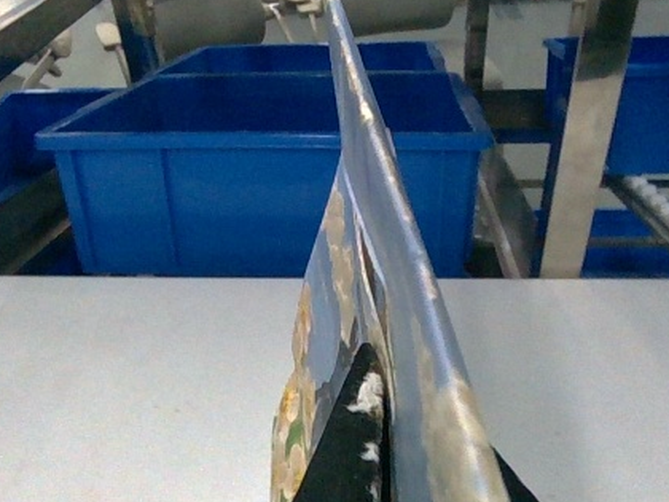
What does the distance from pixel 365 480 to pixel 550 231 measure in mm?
557

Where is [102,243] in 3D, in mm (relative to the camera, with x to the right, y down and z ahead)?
(-263, -9, 726)

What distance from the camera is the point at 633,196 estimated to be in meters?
0.976

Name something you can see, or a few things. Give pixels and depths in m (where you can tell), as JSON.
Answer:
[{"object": "pale-grey tabletop", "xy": [26, 418], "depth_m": 0.520}, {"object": "flower gift bag", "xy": [308, 376]}]

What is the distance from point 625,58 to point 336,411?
1.618ft

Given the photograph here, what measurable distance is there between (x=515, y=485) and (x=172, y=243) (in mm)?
673

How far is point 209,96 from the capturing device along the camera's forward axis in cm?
97.7

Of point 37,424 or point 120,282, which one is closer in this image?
point 37,424

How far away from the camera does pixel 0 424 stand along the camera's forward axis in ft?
1.693

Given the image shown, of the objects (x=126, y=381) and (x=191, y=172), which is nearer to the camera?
(x=126, y=381)

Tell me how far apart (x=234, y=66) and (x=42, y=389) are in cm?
89.9

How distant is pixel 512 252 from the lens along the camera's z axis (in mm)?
839

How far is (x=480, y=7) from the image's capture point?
116.3 centimetres

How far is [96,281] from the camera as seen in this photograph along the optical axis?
65.7 cm

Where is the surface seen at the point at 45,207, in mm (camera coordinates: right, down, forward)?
(-425, -64, 936)

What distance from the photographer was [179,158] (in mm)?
667

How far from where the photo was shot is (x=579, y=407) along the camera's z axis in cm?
50.5

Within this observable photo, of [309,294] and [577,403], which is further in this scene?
[577,403]
